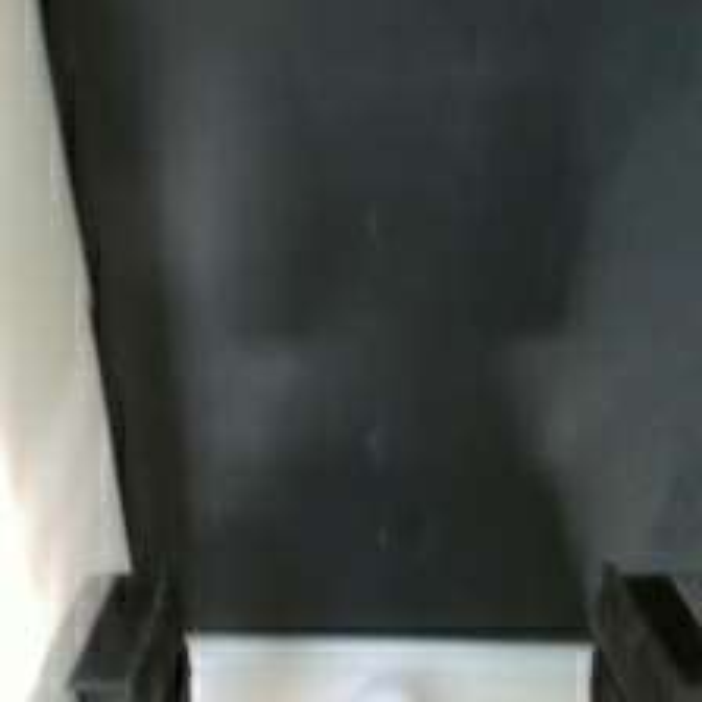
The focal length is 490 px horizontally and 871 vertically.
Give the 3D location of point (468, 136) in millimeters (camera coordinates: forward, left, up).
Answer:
(87, -20, 21)

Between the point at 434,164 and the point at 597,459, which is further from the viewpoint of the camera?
the point at 597,459

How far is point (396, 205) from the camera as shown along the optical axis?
90 mm

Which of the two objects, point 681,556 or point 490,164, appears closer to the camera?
point 490,164

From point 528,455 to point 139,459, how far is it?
84mm

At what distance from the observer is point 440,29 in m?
0.081

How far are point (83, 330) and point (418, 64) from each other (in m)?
0.068

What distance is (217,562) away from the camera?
0.116 metres

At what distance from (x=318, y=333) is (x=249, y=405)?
0.70 inches

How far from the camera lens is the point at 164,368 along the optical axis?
101 millimetres

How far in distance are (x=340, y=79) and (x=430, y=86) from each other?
1.5cm

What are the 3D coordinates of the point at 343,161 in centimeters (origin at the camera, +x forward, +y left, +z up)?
(8.8, 0.2, 1.8)

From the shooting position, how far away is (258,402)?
4.06 inches

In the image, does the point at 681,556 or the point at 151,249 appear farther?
the point at 681,556

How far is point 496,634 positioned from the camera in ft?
0.408

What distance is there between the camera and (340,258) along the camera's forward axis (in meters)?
0.094

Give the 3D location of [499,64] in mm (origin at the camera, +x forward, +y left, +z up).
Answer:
(83, -24, 27)

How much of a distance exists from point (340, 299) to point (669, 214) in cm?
6.2

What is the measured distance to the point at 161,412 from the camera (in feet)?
0.340

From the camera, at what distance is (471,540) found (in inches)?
4.53

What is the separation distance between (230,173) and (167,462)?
4.1 centimetres
